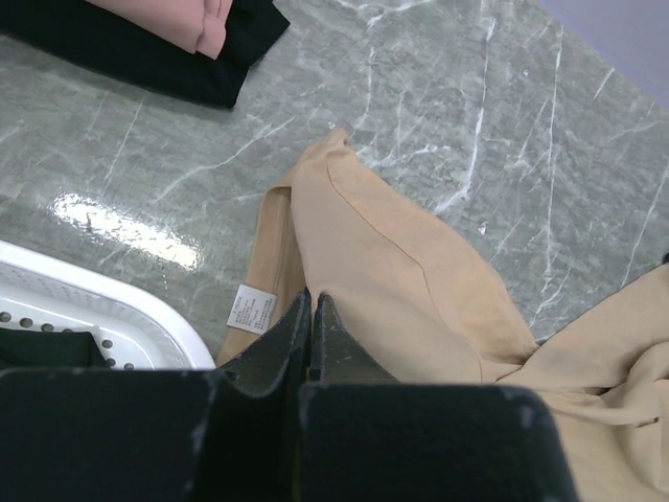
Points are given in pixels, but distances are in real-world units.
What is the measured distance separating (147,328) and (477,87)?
38.1 cm

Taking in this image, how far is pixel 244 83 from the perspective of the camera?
32.7 cm

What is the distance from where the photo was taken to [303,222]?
285 millimetres

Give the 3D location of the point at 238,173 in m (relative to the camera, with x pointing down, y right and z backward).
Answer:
(-0.062, -0.073, -0.317)

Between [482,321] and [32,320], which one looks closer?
[32,320]

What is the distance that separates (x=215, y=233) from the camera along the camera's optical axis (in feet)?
1.002

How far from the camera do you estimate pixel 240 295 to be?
1.006 ft

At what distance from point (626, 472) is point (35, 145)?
0.596 m

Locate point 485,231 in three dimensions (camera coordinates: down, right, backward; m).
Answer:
(-0.022, 0.150, -0.401)

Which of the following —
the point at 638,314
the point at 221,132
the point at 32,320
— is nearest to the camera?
the point at 32,320

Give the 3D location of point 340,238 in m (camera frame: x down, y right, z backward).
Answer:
(-0.011, 0.005, -0.300)

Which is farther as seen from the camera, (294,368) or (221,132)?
(221,132)

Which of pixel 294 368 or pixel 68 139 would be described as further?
pixel 68 139

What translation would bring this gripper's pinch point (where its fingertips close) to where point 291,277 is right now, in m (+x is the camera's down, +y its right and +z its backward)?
(0.001, -0.026, -0.166)

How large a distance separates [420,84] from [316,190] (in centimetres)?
17.4

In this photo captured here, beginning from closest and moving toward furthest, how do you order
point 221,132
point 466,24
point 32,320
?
1. point 32,320
2. point 221,132
3. point 466,24

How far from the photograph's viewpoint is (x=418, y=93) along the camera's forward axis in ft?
1.280

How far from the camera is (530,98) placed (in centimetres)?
44.7

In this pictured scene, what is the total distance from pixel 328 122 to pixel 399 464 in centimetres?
34.6

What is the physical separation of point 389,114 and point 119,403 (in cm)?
37.6

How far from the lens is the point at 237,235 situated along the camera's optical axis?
0.311 metres

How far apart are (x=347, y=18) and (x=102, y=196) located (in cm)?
26.2

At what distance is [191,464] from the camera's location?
0.031 m

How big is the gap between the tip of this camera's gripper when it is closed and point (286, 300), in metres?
0.170

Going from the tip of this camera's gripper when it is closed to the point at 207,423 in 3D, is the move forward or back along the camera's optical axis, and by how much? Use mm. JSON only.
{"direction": "back", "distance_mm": 115}

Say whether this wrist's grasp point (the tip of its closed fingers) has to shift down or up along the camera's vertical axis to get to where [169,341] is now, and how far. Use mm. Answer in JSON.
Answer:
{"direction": "down", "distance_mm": 30}

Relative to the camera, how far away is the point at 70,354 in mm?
244
